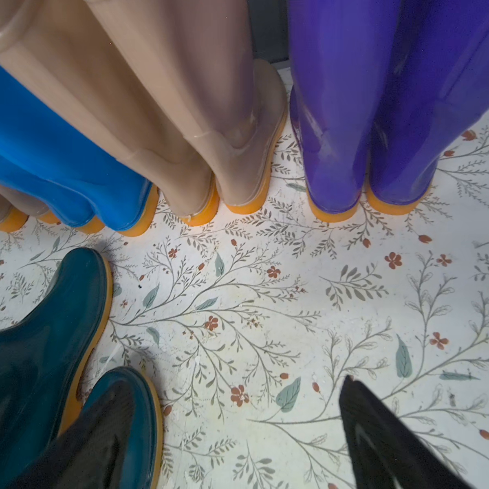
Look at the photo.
Counting pixel columns from the left edge, does the back-corner beige boot at x=183, y=43 sit in a lower-numbered column than the back purple boot at x=476, y=45?
yes
Hooking the back purple boot at x=476, y=45 and towing it leftward across the picture would take it which way, away from the centre or toward the centre?
toward the centre
